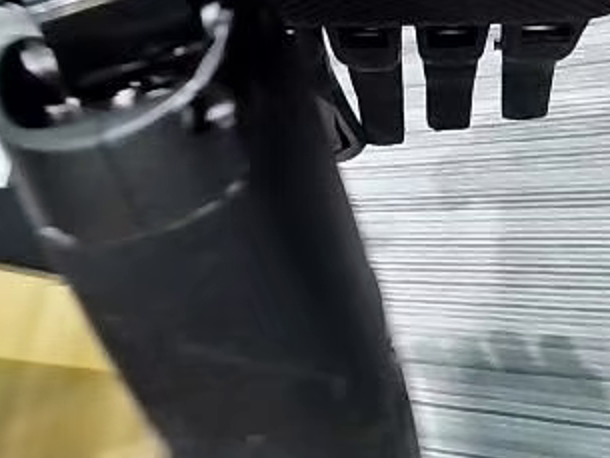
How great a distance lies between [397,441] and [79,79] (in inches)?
2.46

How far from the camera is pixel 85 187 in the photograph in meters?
0.06

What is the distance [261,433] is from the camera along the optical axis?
7.5cm

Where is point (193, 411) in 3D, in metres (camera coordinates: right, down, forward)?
(-0.012, 0.020, 0.072)

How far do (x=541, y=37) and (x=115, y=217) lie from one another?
3.52 inches

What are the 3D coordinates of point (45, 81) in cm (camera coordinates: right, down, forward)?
(-2.4, -1.4, 5.9)

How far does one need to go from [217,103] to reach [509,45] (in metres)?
0.09

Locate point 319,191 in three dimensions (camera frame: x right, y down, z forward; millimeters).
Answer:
(2, -4, 66)

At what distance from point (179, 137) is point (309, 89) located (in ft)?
0.06

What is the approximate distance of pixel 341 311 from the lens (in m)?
0.07

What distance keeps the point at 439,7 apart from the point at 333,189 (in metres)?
0.03

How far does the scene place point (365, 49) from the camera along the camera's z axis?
127mm

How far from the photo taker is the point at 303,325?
0.07 meters

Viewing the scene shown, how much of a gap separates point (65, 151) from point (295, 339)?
0.100 ft

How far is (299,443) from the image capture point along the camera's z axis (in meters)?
0.08

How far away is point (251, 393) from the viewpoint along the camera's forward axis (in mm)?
71

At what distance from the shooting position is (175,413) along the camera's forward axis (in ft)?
0.24

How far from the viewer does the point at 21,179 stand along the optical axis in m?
0.06
